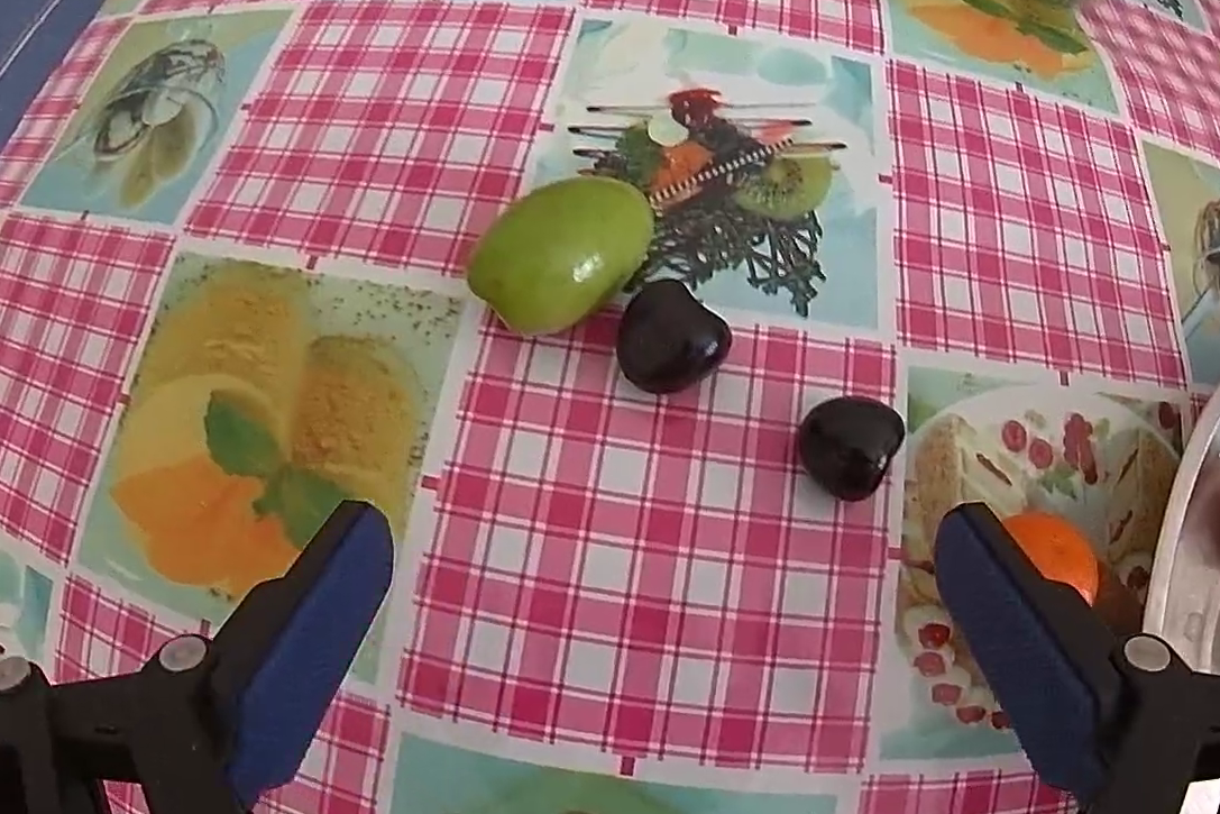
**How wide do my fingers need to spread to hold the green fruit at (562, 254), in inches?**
~1.4 inches

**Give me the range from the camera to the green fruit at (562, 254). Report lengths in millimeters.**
~175 millimeters

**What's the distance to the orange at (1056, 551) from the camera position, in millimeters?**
~145 millimeters

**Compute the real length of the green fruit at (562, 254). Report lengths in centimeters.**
~5.1 centimeters

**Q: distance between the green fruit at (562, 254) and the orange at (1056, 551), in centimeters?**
~14.8 centimeters

